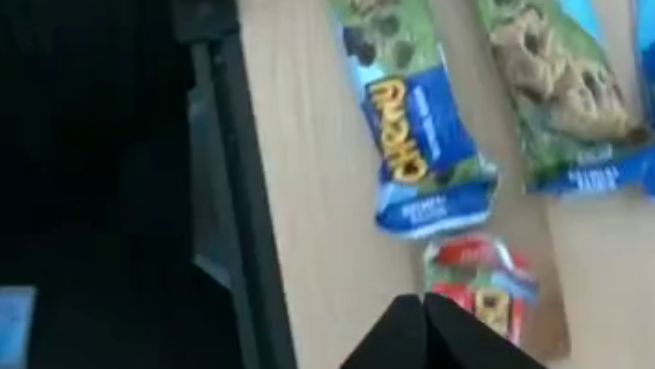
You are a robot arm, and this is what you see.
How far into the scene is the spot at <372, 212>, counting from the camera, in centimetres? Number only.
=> 20.5
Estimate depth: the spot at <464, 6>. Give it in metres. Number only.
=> 0.200
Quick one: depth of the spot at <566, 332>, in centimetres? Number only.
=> 18.6
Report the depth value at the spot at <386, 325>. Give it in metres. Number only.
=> 0.089
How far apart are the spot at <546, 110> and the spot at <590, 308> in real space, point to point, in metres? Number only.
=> 0.065
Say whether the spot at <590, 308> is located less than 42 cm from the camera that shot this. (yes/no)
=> yes
